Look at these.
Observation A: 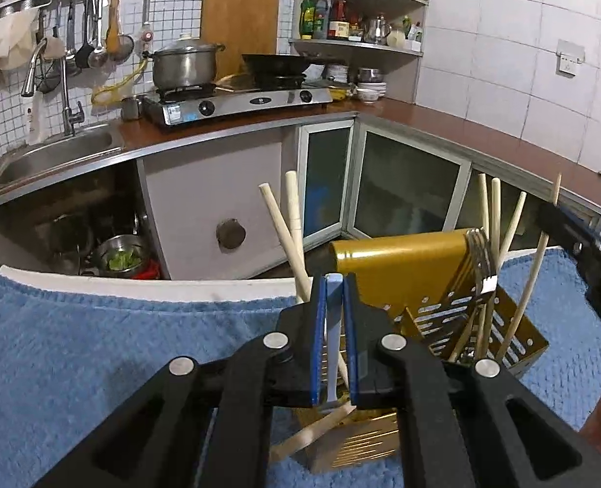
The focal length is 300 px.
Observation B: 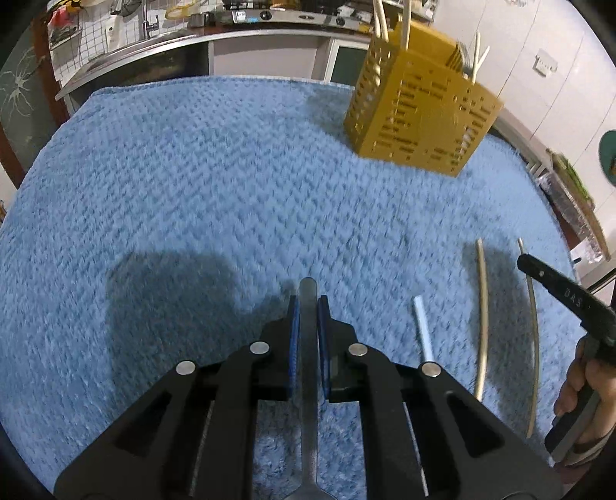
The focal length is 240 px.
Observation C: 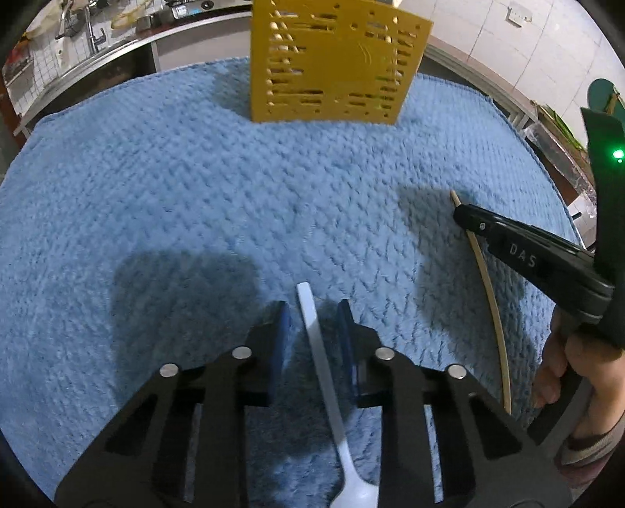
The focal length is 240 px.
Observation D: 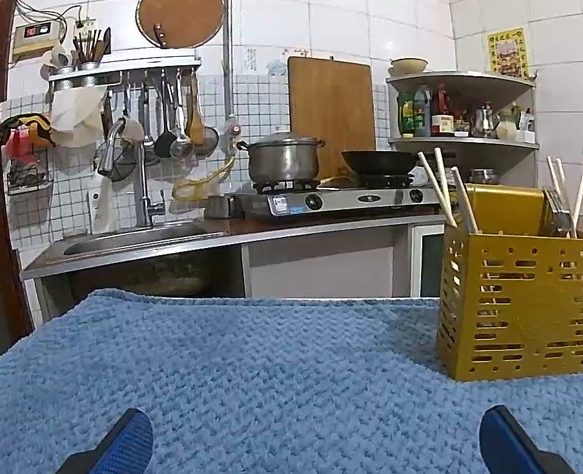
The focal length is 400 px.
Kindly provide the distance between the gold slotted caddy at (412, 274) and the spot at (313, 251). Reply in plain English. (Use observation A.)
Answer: 1339 mm
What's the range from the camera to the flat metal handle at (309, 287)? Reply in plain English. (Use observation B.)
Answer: 129 mm or so.
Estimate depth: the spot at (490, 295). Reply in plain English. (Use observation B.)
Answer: Depth: 180 mm.
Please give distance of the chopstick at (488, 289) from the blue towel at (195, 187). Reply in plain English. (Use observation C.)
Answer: It's about 235 mm.
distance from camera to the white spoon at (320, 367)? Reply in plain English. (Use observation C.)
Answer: Its depth is about 114 mm.
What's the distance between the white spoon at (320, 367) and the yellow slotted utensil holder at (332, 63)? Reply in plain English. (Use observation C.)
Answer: That's roughly 220 mm.
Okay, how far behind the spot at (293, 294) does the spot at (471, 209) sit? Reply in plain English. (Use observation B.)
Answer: Something like 86 mm.
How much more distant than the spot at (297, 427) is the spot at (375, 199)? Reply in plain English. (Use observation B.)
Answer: My estimate is 101 mm.
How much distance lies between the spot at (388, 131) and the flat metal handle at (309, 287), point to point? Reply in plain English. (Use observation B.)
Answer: Around 180 mm.
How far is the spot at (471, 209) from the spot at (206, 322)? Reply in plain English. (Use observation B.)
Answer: Straight line: 297 mm.
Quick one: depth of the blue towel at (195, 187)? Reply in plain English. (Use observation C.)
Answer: 156 mm from the camera.
